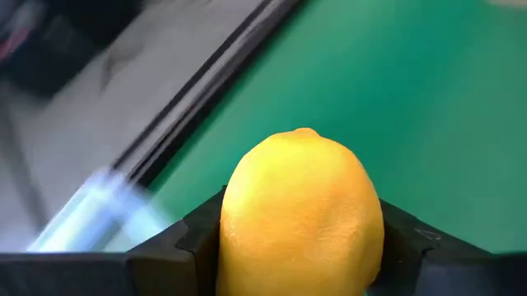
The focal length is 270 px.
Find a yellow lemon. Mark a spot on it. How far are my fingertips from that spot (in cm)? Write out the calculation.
Where the fingertips would meet: at (290, 197), depth ≈ 11.0 cm
Yellow lemon: at (300, 215), depth ≈ 6.9 cm
Ahead = object depth - fingertip depth = 6.9 - 11.0 = -4.1 cm
Right of the fingertips ≈ -0.1 cm
Down from the fingertips ≈ -0.2 cm
Distance = √(ahead² + right² + down²) = √((-4.1)² + (-0.1)² + (-0.2)²) = 4.1 cm
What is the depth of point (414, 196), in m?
0.213
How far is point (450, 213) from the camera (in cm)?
20.0
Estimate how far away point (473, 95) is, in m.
0.229
